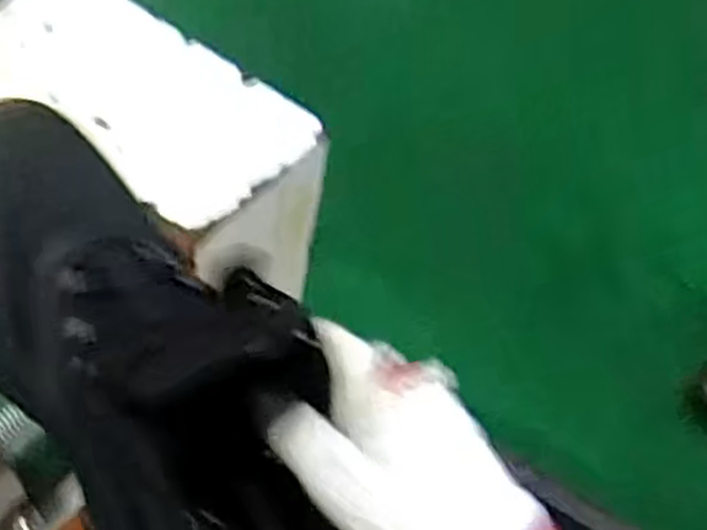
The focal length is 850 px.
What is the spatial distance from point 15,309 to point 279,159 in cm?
26.7

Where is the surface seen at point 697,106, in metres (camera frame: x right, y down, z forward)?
(0.757, -0.339, 2.243)

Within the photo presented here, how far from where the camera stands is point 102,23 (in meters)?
0.651

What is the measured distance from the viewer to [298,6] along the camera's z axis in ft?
9.008

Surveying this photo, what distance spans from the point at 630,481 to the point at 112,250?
198.3 cm

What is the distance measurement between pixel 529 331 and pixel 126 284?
2108 millimetres

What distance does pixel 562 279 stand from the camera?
91.19 inches

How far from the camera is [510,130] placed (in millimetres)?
2441

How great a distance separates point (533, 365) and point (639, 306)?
0.317 m

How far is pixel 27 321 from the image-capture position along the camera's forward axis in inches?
14.00

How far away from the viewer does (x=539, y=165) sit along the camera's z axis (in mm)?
2348

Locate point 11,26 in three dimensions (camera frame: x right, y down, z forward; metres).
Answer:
(-0.256, -0.179, 0.633)

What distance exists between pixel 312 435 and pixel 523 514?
0.095 metres

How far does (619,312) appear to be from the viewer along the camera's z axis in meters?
2.225

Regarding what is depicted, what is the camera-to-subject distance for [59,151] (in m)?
0.411

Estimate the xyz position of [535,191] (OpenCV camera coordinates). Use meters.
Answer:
(0.437, -0.169, 2.350)

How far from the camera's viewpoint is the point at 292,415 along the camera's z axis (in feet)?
1.255

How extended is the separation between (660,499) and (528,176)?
0.855 metres
